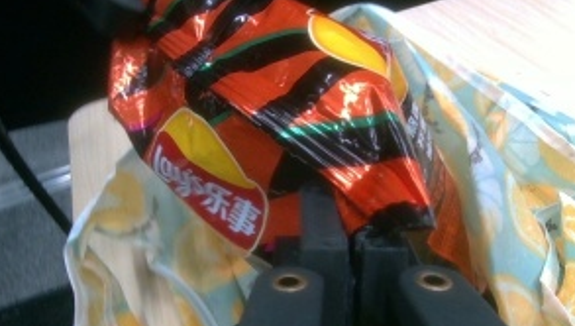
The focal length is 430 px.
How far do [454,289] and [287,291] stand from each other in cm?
2.6

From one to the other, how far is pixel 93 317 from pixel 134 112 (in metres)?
0.129

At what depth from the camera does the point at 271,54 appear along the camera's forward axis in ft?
0.389

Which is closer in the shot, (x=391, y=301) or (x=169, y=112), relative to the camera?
(x=391, y=301)

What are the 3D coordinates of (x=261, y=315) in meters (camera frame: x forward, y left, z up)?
(0.059, 0.004, -0.022)

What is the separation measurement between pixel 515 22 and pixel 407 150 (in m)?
0.430

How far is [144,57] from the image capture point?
0.523ft

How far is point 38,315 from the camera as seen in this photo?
36.6cm

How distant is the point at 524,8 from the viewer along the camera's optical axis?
462 mm

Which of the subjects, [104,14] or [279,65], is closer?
[279,65]

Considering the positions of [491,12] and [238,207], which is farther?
[491,12]

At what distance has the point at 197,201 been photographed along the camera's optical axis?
0.143 metres

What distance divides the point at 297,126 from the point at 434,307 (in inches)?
2.06

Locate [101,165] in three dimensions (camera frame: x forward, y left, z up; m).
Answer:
(0.351, 0.152, -0.003)

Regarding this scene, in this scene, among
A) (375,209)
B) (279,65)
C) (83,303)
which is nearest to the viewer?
(375,209)

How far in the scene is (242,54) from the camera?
4.87 inches

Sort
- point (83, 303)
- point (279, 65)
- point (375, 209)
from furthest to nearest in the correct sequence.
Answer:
point (83, 303)
point (279, 65)
point (375, 209)

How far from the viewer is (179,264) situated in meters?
0.260

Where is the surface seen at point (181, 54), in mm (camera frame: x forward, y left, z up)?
(134, 33, 33)

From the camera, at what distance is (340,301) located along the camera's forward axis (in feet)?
0.241

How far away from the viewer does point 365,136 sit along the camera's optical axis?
0.098 m

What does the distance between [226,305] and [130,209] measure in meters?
0.081

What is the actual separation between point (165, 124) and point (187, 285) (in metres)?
0.141
